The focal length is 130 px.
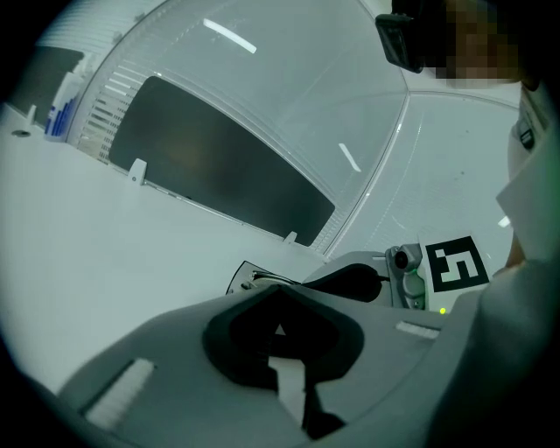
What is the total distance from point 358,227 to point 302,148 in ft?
1.73

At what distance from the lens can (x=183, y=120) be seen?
247 millimetres

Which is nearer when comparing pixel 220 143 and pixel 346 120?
pixel 220 143

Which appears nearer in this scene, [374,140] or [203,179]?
[203,179]

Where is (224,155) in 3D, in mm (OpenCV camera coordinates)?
(-162, -196, 345)

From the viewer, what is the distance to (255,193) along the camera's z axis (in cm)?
44.5

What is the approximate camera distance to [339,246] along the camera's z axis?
28.74 inches

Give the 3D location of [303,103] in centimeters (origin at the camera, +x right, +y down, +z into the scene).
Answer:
(8.5, -43.9, 38.6)

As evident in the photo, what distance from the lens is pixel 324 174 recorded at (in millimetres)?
577

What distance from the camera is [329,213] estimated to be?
2.264 feet

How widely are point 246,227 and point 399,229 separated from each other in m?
0.73

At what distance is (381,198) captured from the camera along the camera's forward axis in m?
0.64

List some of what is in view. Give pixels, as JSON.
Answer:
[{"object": "case", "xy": [242, 277]}]

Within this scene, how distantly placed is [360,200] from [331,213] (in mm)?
216

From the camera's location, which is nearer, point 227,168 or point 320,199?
point 227,168

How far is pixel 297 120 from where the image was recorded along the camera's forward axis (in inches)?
16.12

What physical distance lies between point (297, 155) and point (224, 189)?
0.30 meters

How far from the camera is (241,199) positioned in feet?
1.41
